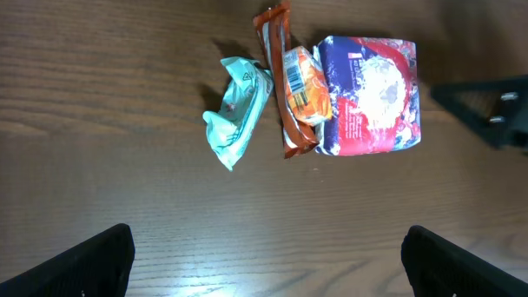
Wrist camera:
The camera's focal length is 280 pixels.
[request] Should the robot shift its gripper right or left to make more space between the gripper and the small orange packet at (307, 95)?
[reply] Left
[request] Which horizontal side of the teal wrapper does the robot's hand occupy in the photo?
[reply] Right
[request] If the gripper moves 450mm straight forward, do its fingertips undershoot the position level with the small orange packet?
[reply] No
